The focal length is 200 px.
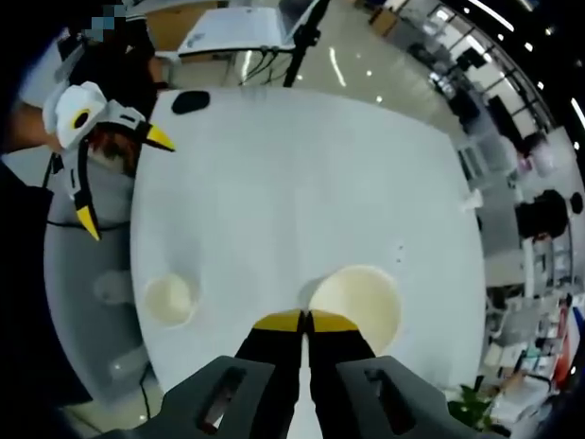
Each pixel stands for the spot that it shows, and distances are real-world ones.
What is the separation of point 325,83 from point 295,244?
6.593 ft

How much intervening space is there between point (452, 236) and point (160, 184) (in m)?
0.849

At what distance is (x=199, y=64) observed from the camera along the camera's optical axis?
1.233m

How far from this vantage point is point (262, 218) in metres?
0.377

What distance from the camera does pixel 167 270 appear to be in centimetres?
30.6

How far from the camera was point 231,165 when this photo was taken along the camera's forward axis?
0.386 m

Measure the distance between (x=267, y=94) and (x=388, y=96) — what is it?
2.397 metres

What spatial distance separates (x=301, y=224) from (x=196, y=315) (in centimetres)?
26.9

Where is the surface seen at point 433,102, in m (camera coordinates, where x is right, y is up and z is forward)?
(2.525, 2.154, 2.504)

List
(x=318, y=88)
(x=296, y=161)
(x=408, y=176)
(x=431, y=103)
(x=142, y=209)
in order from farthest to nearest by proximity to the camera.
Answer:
(x=431, y=103) > (x=318, y=88) > (x=408, y=176) > (x=296, y=161) > (x=142, y=209)

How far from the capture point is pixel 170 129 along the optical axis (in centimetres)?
36.8

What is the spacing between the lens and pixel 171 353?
10.36 inches

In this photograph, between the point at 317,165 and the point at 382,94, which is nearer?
the point at 317,165

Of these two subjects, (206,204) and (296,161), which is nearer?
(206,204)

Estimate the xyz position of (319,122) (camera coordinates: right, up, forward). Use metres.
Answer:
(0.069, 0.254, 0.477)

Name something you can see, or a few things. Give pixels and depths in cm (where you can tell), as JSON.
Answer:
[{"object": "paper cup", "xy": [357, 304]}, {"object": "white table", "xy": [302, 171], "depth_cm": 42.5}]

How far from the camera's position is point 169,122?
370mm

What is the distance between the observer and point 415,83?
2.493m
